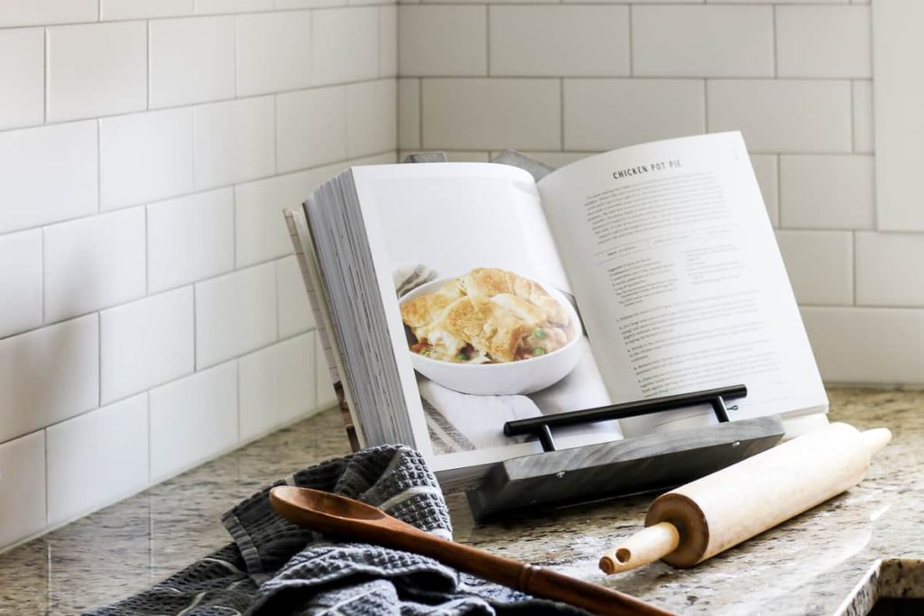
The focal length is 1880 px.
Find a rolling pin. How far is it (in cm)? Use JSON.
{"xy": [746, 498], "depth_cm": 145.0}
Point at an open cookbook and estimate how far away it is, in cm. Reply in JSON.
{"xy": [549, 298], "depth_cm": 158.6}
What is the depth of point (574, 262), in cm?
165.2
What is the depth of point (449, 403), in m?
1.510
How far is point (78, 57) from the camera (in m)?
1.561
